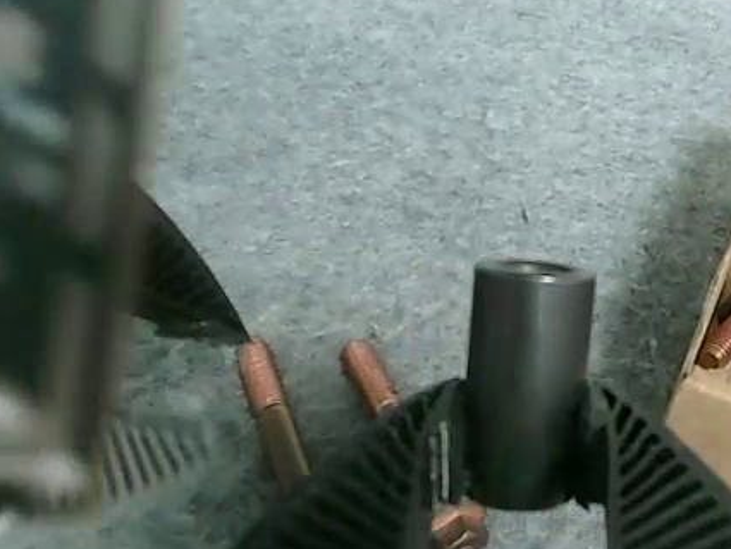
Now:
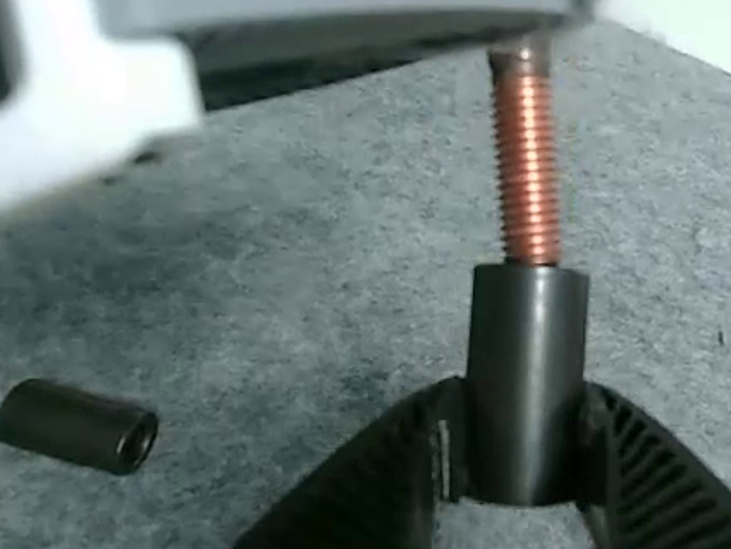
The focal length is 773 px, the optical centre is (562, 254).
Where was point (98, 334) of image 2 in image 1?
out of view
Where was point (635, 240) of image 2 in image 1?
[422, 140]
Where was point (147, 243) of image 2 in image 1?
out of view
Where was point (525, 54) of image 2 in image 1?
moved
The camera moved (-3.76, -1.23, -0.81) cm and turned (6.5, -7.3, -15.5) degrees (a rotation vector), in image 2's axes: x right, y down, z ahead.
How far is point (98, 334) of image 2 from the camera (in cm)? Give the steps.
In image 1: out of view, so can't triangulate
Estimated depth ≈ 23.4 cm
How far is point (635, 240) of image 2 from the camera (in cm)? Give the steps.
In image 1: (422, 140)
Lens distortion: small
With the camera's turn undone = (422, 140) rotated by (-6.5, 7.3, 15.5) degrees = (545, 209)
Shift in x = 545 − 635 = -90 px
Pixels from centre = 545 − 562 = -17 px
Depth = (focal length × move right − pixels from centre × move ahead) / shift = (773 × (-3.76) − (-17) × (-0.81)) / (-90) = (-2906.48 − 13.77) / (-90) = -2920.25 / (-90) = 32.4 cm
